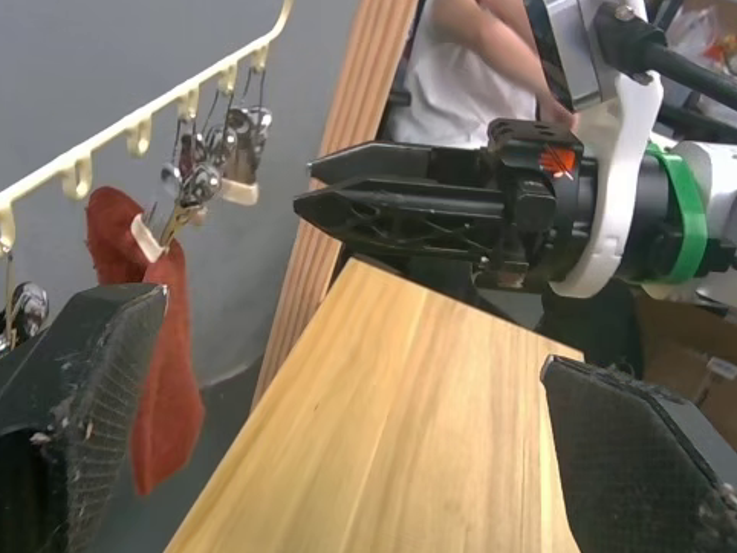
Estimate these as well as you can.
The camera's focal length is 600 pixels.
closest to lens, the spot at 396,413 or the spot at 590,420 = spot at 590,420
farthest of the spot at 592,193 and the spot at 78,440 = spot at 592,193
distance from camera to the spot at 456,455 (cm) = 47.9
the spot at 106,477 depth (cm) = 7.0
